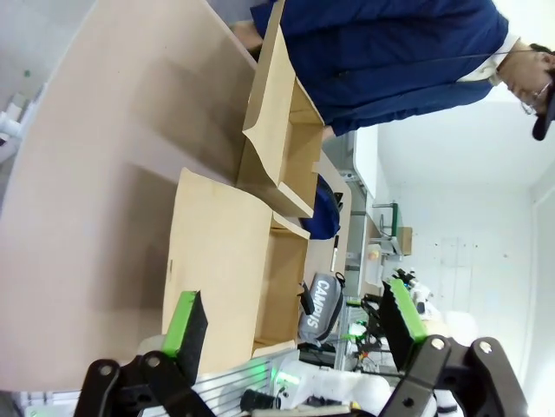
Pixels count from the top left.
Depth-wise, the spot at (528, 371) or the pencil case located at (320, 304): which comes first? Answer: The pencil case located at (320, 304), by the look of it.
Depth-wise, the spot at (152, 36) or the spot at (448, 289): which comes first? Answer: The spot at (152, 36), by the look of it.
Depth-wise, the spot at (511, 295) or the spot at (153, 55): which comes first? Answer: The spot at (153, 55), by the look of it.
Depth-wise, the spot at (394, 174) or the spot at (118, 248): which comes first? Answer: The spot at (118, 248), by the look of it.
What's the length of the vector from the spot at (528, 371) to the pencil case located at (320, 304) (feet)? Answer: 10.9 feet or so.
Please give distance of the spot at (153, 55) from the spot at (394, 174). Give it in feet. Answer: About 11.6 feet apart.
